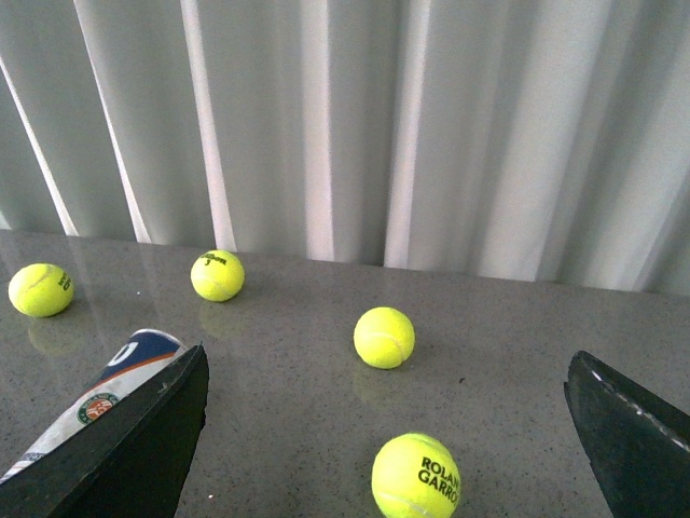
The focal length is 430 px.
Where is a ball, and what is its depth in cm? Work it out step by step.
Location: (415, 475)
Opposite edges: (372, 475), (459, 475)
Size in pixels = 459 - 372 = 87 px
Real size ≈ 6.5 cm
Depth = focal length · real size / size in pixels = 430 · 6.5 / 87 = 32.1 cm
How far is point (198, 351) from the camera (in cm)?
9.4
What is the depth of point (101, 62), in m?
0.56
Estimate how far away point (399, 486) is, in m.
0.30
